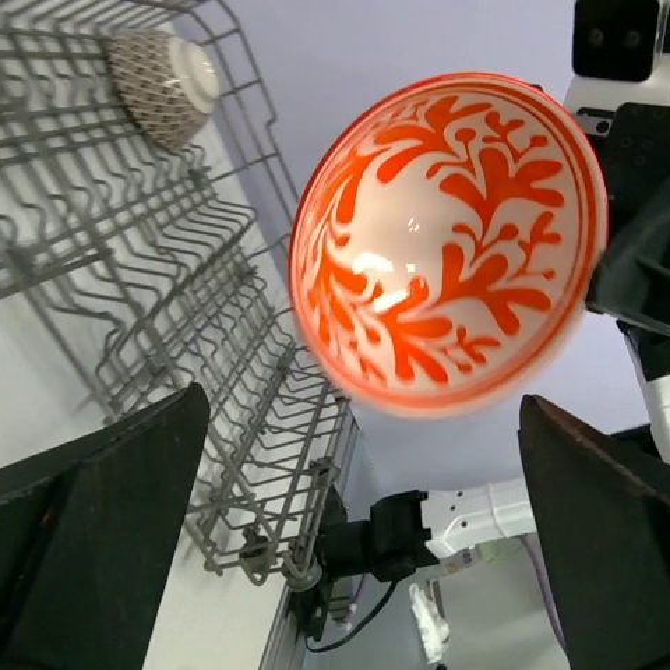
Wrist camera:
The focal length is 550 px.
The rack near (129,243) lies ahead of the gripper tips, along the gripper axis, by 27.7 cm.
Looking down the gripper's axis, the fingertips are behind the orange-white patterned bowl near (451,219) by 7.7 cm.
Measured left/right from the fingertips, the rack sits 21.7 cm left.
